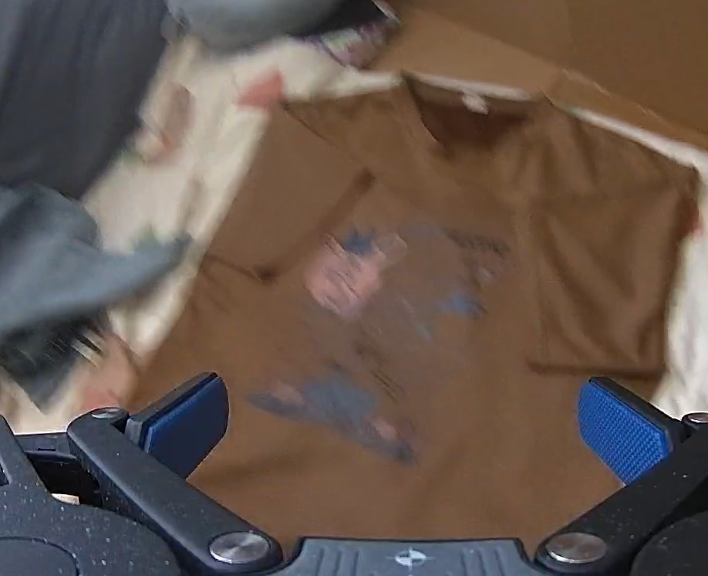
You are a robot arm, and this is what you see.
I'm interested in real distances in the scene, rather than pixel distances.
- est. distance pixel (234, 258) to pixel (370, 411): 30.0cm
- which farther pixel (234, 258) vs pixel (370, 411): Pixel (234, 258)
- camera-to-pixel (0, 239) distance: 82.1cm
